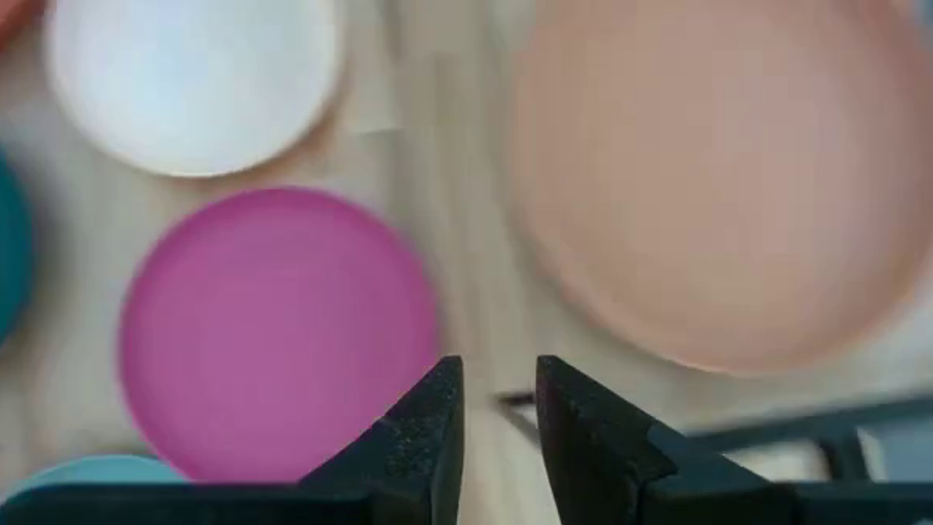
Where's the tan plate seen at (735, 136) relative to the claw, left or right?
right
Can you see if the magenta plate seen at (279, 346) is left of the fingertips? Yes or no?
yes
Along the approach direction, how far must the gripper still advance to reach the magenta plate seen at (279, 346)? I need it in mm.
203
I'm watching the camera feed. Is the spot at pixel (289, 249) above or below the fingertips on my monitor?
above
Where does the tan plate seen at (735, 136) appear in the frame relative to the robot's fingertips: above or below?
above
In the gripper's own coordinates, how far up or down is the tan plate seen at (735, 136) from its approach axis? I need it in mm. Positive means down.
-30
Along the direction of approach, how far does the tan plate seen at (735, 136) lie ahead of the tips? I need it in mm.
278
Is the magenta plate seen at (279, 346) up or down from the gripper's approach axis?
down
